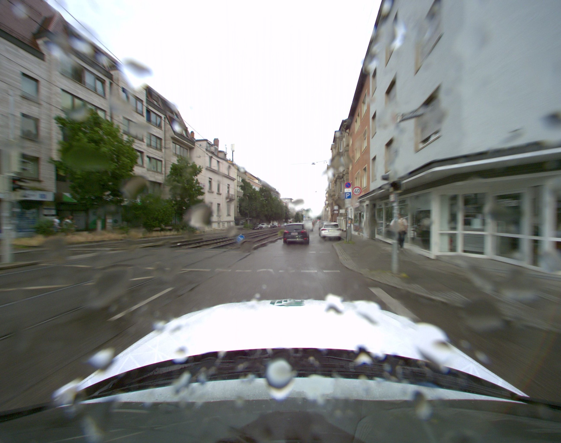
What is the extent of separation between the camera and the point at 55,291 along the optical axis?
5.00m

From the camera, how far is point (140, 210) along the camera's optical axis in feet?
75.1

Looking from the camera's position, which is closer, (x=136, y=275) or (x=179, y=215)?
(x=136, y=275)

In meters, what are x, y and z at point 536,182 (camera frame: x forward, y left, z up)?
(5.01, -6.01, 0.89)

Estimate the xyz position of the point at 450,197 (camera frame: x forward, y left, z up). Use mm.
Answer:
(8317, -6576, 889)

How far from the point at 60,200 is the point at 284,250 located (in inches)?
826

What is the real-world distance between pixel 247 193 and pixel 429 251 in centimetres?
4893

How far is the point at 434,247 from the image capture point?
7.14 m

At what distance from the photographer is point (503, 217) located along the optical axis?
6971mm

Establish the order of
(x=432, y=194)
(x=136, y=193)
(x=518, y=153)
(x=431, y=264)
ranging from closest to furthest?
(x=518, y=153)
(x=431, y=264)
(x=432, y=194)
(x=136, y=193)

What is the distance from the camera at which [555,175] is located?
4.71 m

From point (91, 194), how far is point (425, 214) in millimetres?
22718

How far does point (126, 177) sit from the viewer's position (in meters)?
17.6

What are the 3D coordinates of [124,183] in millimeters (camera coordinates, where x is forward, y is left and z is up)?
(17187, 13106, 3010)

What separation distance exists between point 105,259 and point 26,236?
1482cm

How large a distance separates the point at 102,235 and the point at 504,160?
81.7 ft

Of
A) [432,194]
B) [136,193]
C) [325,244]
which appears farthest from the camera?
[136,193]

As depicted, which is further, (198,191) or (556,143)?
(198,191)

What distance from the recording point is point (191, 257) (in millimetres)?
9578

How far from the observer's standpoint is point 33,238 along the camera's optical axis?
56.0 ft

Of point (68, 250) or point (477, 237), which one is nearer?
point (477, 237)

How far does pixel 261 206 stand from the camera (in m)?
65.5

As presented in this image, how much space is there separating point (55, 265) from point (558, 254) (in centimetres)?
1498
